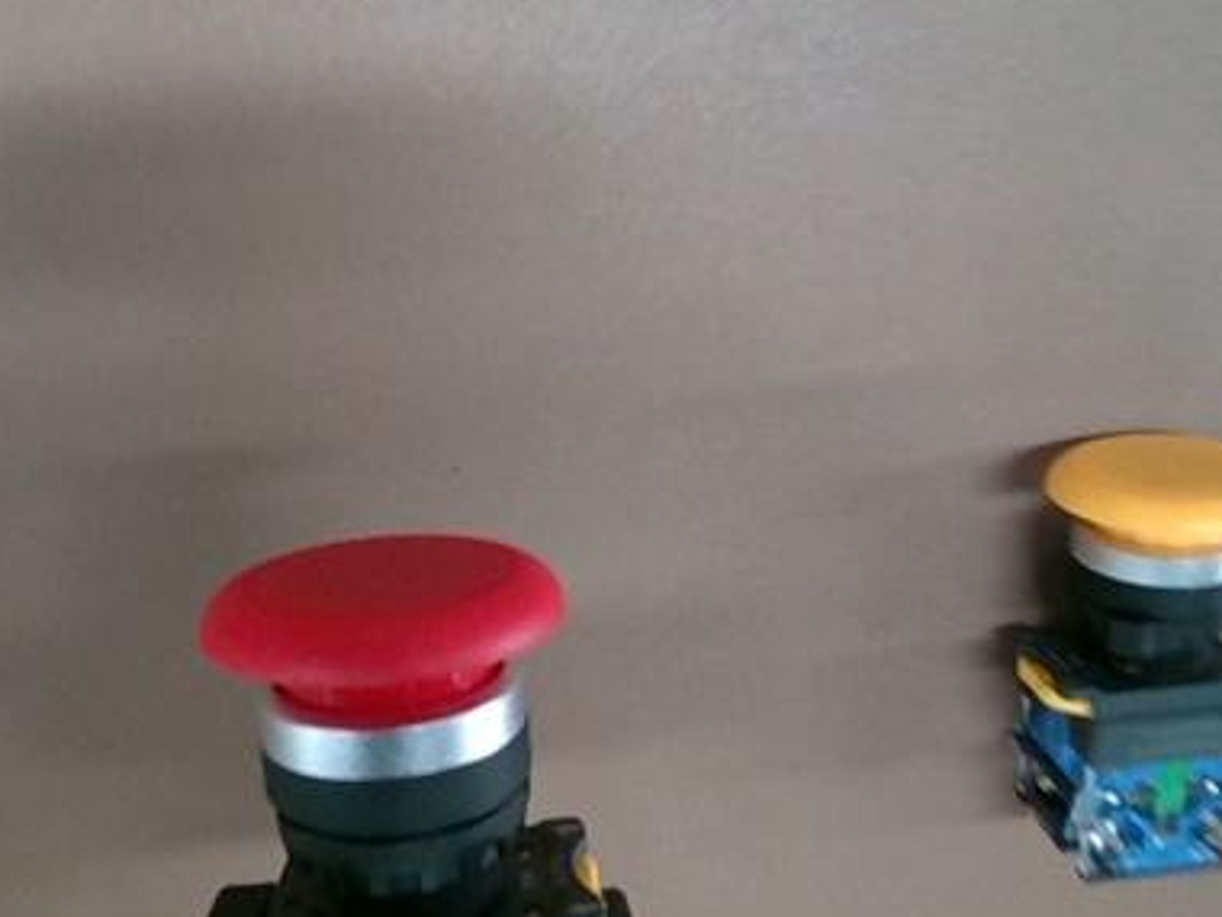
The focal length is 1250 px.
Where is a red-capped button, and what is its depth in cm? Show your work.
Location: (387, 629)
Edge pixels: (208, 650), (563, 610)
Span in the image = sqrt((563 - 208)**2 + (650 - 610)**2) = 357 px
Physical span ~ 3.7 cm
Distance from the camera = focal length * physical span / span in the image = 1250 * 3.7 / 357 = 13.0 cm
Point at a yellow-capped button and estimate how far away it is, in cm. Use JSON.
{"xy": [1165, 493], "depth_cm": 20.5}
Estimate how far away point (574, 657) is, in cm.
23.2
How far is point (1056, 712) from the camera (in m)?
0.225
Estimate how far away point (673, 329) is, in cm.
21.4
